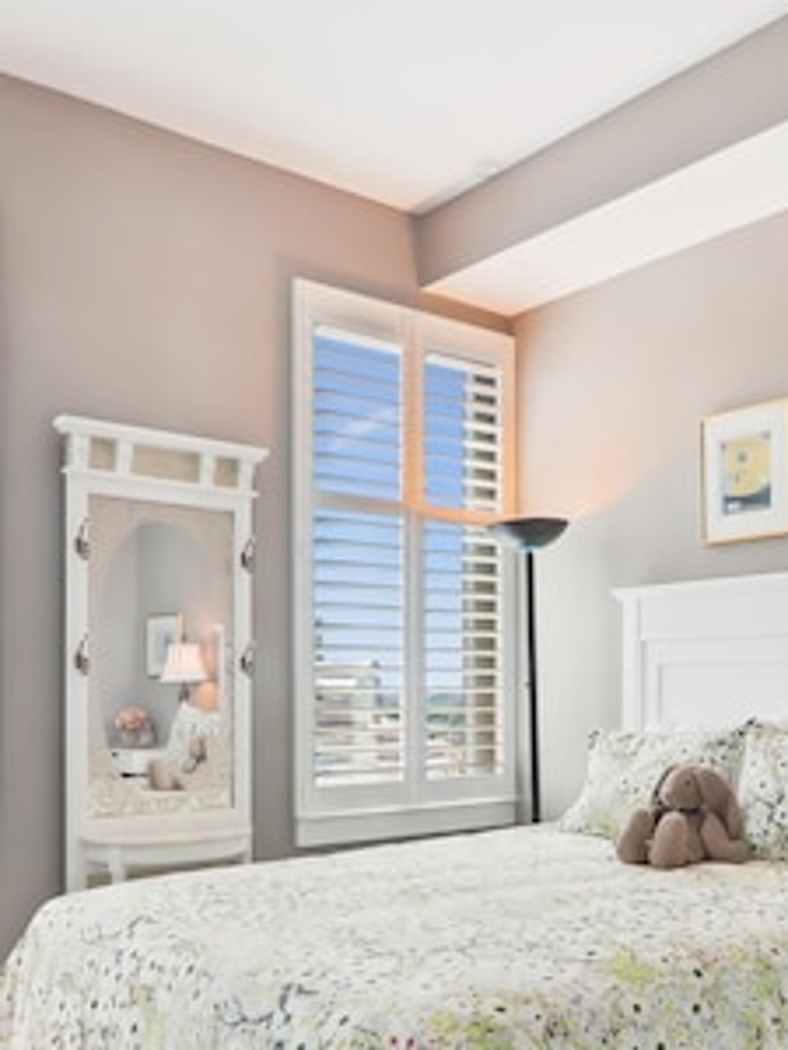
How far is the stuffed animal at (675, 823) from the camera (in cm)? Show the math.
Edges: (616, 845), (749, 846)
Actual size ≈ 36.4 cm
Size in the image = √((749 − 616)² + (846 − 845)²) = 133 px
Focal length ≈ 1110 px
Depth = focal length × actual size / size in the image = 1110 × 36.4 / 133 = 303.8 cm
